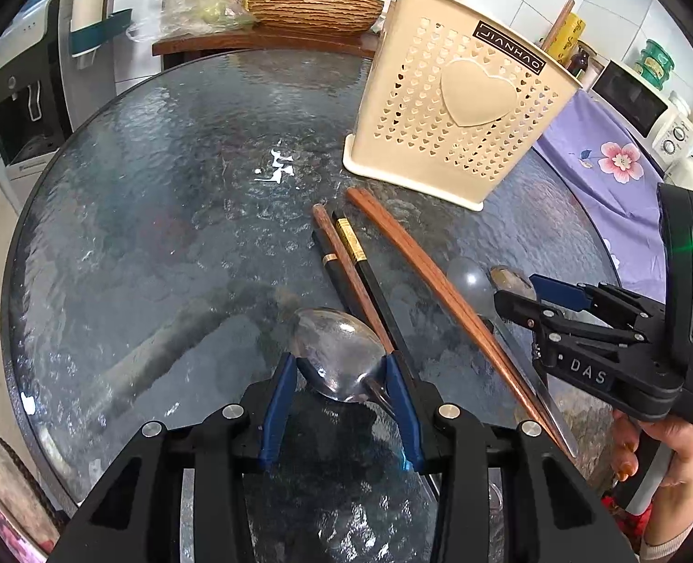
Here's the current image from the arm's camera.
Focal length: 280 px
point (x=271, y=502) z distance from camera (millimetres): 93
depth at point (x=297, y=356) (millimetres): 113
depth reading for point (x=575, y=208) (millimetres): 359
lens-to-point (x=416, y=337) distance (millimetres): 153
point-to-point distance point (x=400, y=254)–point (x=569, y=324) (millimetres): 114
estimated depth of point (x=581, y=223) (millimetres): 337
d(point (x=297, y=356), point (x=575, y=208)) (millimetres): 511
